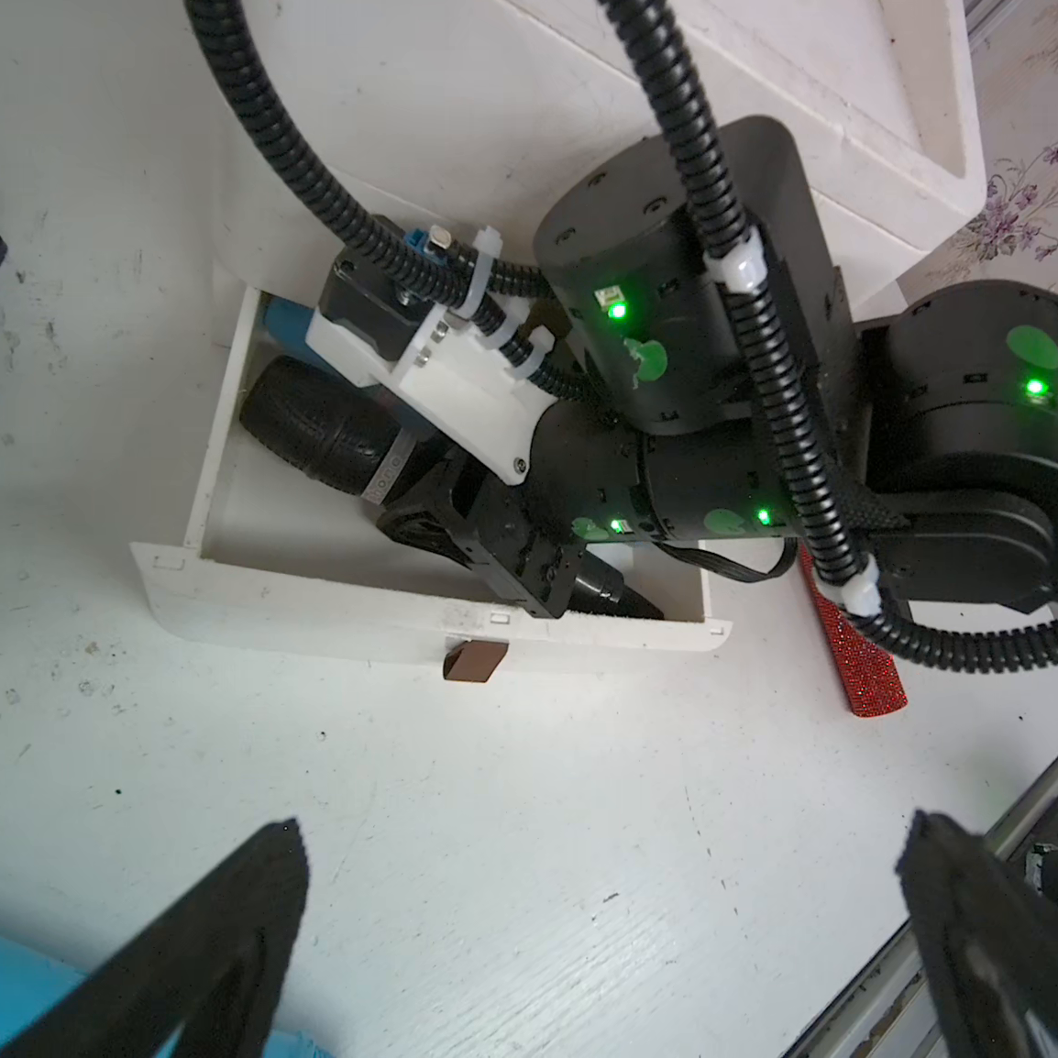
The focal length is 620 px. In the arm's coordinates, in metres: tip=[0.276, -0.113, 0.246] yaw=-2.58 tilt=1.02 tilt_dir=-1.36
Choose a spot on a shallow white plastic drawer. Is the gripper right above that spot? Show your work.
Shallow white plastic drawer: pixel (409, 616)
Going straight down, the gripper lands at: (357, 834)
Offset right in the picture: about -0.005 m, after correcting for the viewing angle (in raw pixels, the point is right of the landing spot)
Offset up in the picture: about 0.075 m
Picture right, in the arm's axes = (cos(yaw), sin(yaw)) = (cos(-2.58), sin(-2.58)) = (-0.846, -0.533)
Picture up, in the arm's axes = (-sin(yaw), cos(yaw)) = (0.533, -0.846)
Move = offset right * picture right + offset up * picture up = -0.005 * (-0.846, -0.533) + 0.075 * (0.533, -0.846) = (0.044, -0.061) m
New position = tip + move = (0.276, -0.113) + (0.044, -0.061) = (0.320, -0.174) m
Length of the move = sqrt(0.044^2 + (-0.061)^2) = 0.075 m
Lined up (within 0.02 m)? 0.075 >= 0.02, so no
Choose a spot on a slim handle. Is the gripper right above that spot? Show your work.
Slim handle: pixel (613, 597)
Going straight down, the gripper lands at: (357, 834)
Offset right in the picture: about 0.095 m
Offset up in the picture: about 0.100 m
Picture right, in the arm's axes = (cos(yaw), sin(yaw)) = (cos(-2.58), sin(-2.58)) = (-0.846, -0.533)
Picture up, in the arm's axes = (-sin(yaw), cos(yaw)) = (0.533, -0.846)
Move = offset right * picture right + offset up * picture up = 0.095 * (-0.846, -0.533) + 0.100 * (0.533, -0.846) = (-0.027, -0.135) m
New position = tip + move = (0.276, -0.113) + (-0.027, -0.135) = (0.249, -0.248) m
Length of the move = sqrt((-0.027)^2 + (-0.135)^2) = 0.138 m
Lined up (within 0.02 m)? 0.138 >= 0.02, so no
